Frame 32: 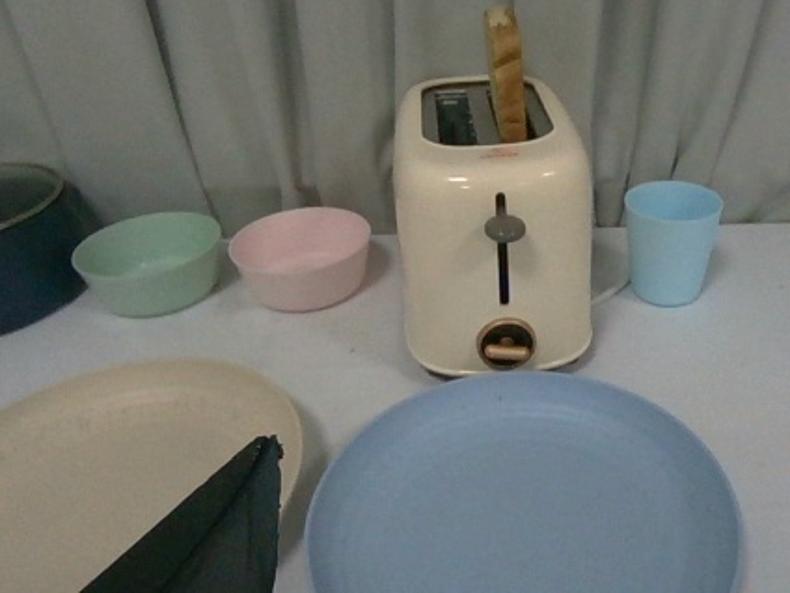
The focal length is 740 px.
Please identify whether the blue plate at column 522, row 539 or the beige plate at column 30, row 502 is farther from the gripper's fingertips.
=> the beige plate
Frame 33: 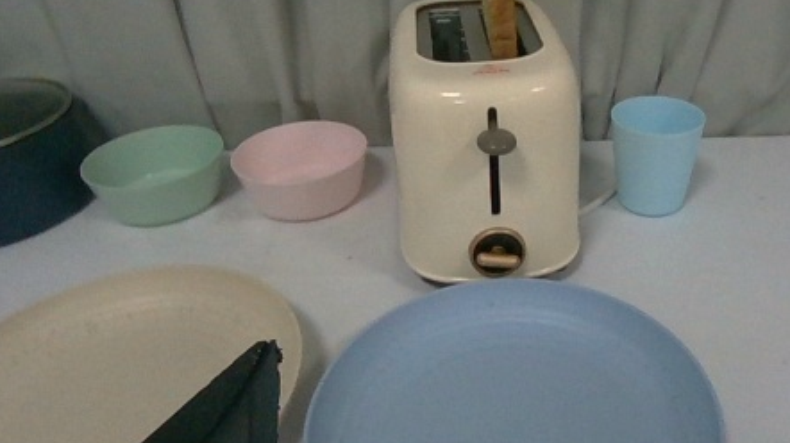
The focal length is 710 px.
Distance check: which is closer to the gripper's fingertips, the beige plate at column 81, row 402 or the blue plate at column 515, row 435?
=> the blue plate
